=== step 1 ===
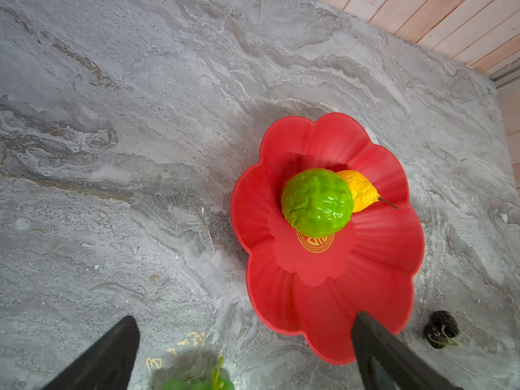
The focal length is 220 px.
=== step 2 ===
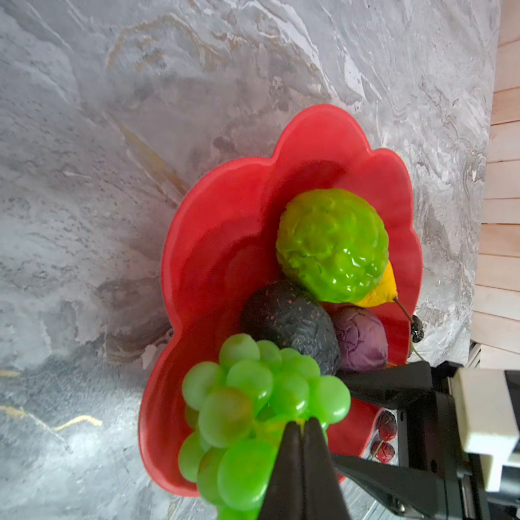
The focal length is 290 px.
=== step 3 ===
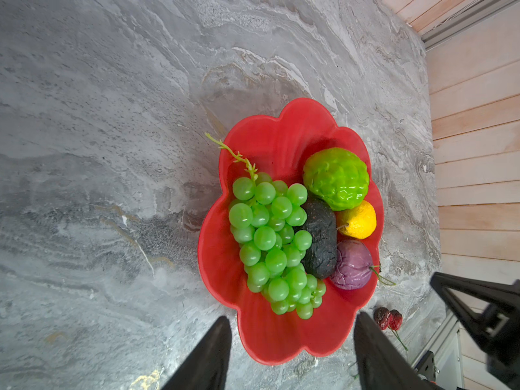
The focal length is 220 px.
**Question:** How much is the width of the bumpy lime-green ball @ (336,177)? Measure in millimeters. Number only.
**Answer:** 75

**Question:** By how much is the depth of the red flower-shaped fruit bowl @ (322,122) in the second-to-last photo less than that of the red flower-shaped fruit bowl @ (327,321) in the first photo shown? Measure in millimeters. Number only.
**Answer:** 84

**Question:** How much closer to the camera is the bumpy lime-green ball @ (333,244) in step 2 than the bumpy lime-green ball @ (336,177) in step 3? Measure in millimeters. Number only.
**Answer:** 69

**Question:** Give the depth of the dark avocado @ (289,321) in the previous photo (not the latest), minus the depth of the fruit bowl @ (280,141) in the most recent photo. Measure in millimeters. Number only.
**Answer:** -64

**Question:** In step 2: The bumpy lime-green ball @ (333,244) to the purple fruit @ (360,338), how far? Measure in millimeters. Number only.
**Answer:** 88

